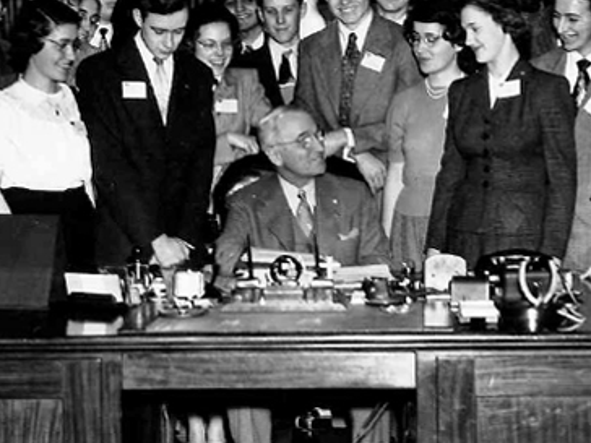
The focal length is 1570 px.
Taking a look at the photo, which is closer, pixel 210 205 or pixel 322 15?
pixel 210 205

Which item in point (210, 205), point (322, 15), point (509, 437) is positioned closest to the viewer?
point (509, 437)

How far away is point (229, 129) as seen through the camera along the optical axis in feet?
20.8

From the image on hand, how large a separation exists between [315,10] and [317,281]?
14.1 ft

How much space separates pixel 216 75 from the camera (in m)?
6.20

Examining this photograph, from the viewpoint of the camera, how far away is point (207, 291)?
476 centimetres

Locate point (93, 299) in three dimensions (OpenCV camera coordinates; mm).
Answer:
(-605, 233, 4686)

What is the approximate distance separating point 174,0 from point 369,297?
1544 mm

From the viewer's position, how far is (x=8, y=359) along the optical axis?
13.6 ft

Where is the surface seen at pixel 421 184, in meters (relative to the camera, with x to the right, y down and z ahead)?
(0.45, -0.13, 5.66)

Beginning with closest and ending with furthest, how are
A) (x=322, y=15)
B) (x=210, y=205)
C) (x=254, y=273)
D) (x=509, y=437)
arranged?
(x=509, y=437) < (x=254, y=273) < (x=210, y=205) < (x=322, y=15)

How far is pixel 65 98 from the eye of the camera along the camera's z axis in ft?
18.2

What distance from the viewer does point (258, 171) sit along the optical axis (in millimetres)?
5500

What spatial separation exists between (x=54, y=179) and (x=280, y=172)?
31.4 inches

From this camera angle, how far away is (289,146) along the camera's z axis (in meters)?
5.18

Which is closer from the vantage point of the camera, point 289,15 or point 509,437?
point 509,437

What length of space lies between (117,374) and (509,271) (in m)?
1.08

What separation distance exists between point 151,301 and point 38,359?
20.1 inches

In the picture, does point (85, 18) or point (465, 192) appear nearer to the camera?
point (465, 192)

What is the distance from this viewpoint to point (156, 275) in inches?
189

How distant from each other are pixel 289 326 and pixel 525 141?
1401 millimetres

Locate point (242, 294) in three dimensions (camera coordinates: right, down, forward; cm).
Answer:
(-16, 22, 469)

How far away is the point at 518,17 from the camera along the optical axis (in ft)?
17.2
